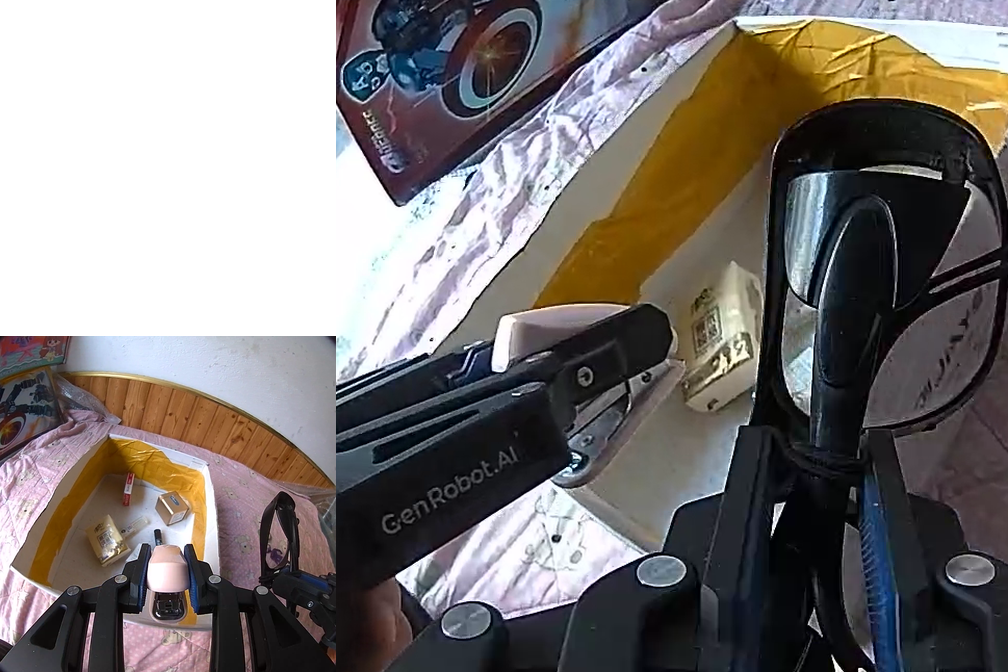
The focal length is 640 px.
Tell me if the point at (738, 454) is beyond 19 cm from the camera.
No.
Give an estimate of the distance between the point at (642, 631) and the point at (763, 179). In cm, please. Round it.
Approx. 43 cm.
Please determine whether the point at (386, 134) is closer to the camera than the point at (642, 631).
No.
